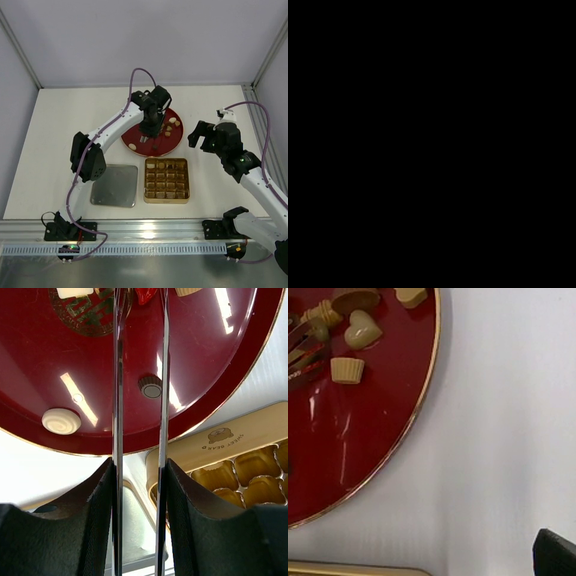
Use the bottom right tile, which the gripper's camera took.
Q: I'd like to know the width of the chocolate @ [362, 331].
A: Roughly 2.5 cm.
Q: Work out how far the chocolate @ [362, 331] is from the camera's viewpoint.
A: Roughly 34.7 cm.
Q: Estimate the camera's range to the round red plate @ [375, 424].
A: Roughly 34.5 cm.
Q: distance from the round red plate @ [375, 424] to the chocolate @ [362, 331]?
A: Roughly 7.1 cm.
